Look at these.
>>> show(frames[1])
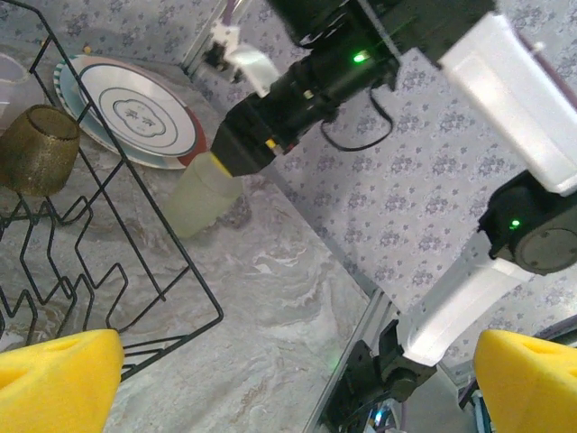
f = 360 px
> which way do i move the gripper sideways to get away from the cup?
Right.
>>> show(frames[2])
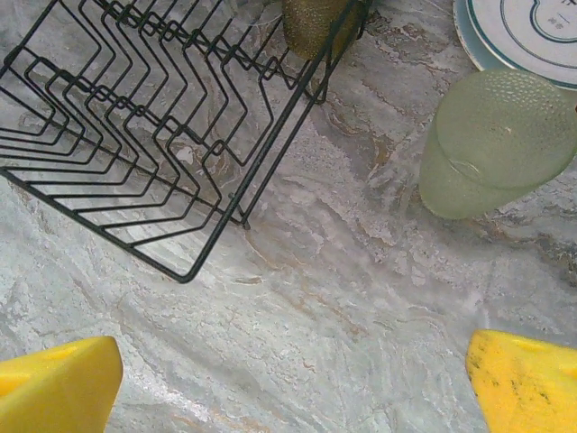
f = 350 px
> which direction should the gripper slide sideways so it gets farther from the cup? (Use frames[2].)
Left.
